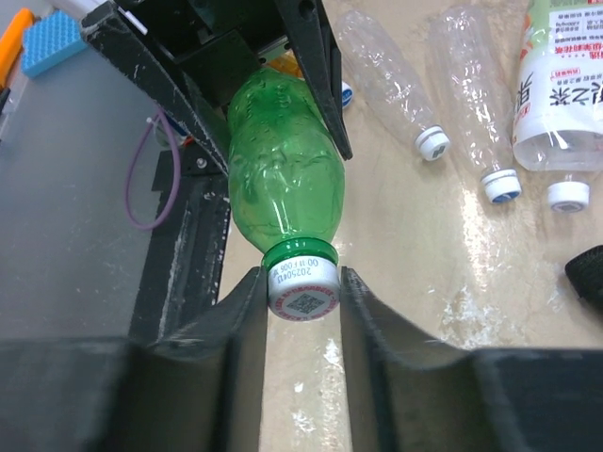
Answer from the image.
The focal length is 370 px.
Q1. What is the distance between the camera and the spot at [381, 307], in centimetres? Roughly is fine.
A1. The camera is 10 centimeters from the spot at [381, 307].

Q2. Estimate the camera's range to the spot at [268, 144]. (Unit: centimetres) Roughly is fine.
A2. Roughly 17 centimeters from the viewpoint.

Q3. How far off is the spot at [60, 128] from whoever took this picture, in centimetres? Roughly is fine.
A3. Roughly 64 centimeters.

Q4. Any idea how far the spot at [383, 122] is from the spot at [421, 138], in centimetres? Roughly is fine.
A4. Just about 7 centimeters.

Q5. Pick the farther one: the spot at [301, 40] or the spot at [66, 319].
A5. My answer is the spot at [66, 319].

Q6. What's the depth to the spot at [383, 122], in centimetres? Roughly is fine.
A6. Looks like 43 centimeters.

Q7. From where this photo was taken, how far away is the spot at [421, 138], in centimetres? Roughly is fine.
A7. Its depth is about 38 centimeters.

